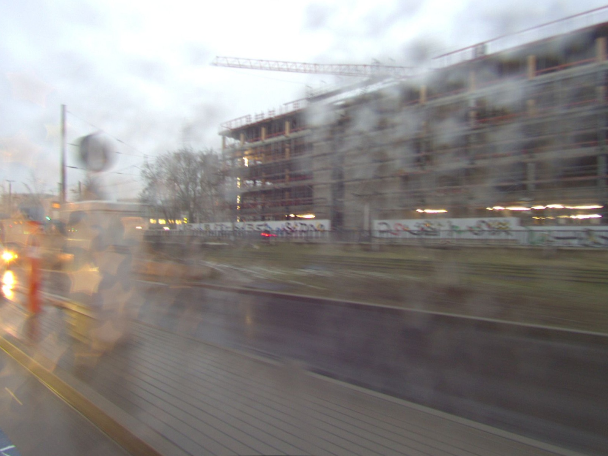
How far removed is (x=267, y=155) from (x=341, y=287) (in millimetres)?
51765

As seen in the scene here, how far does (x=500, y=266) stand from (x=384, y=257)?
8251 millimetres

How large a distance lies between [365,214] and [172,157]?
113ft

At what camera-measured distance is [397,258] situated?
23.9 metres

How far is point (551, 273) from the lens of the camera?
1434 cm

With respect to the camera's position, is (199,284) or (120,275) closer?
(199,284)

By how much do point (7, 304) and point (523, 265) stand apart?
65.6ft

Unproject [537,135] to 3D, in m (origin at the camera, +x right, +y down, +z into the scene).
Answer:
(24.35, -9.44, 41.48)

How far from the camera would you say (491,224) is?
125ft

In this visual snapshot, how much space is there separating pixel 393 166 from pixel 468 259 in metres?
27.8

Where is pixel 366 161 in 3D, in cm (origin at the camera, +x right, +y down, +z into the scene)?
(816, -850, 5070)

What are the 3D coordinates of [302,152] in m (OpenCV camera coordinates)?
(-0.37, -12.67, 65.64)

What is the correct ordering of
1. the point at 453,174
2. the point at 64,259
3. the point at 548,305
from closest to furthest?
the point at 548,305 → the point at 64,259 → the point at 453,174

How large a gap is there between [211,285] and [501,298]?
7188 mm

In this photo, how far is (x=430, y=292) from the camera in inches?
342

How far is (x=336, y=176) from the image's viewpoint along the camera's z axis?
184 ft

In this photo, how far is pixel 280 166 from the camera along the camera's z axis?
58.2 metres

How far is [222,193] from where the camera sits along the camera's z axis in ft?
229

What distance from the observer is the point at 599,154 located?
34.4 metres

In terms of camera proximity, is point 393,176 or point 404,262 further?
point 393,176

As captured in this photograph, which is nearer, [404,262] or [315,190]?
[404,262]

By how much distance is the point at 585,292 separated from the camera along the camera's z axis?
31.9 ft

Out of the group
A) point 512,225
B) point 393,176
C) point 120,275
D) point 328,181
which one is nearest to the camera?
point 120,275
